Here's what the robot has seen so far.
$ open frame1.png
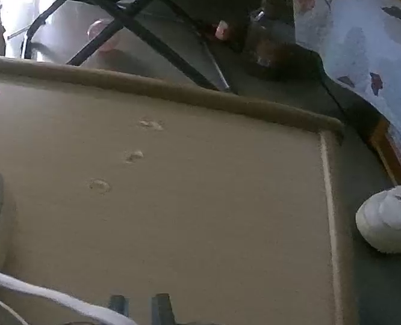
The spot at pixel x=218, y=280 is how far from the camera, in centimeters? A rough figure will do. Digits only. 24
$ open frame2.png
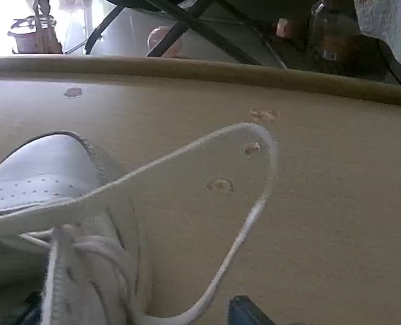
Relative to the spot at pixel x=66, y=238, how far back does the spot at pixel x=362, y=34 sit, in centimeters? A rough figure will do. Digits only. 106
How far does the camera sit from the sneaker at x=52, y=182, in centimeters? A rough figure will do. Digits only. 16
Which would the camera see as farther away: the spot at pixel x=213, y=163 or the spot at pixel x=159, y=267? spot at pixel x=213, y=163
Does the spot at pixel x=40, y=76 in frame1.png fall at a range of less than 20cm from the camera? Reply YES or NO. NO
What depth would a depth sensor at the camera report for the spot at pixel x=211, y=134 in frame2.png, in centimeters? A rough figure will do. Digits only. 27
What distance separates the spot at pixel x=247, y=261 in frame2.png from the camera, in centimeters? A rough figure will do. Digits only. 20
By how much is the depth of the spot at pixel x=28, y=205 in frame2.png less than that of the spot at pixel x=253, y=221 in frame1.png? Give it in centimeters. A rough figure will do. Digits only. 13
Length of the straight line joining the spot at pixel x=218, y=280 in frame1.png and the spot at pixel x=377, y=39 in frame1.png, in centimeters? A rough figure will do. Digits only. 74
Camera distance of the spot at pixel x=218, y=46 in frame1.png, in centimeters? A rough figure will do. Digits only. 142
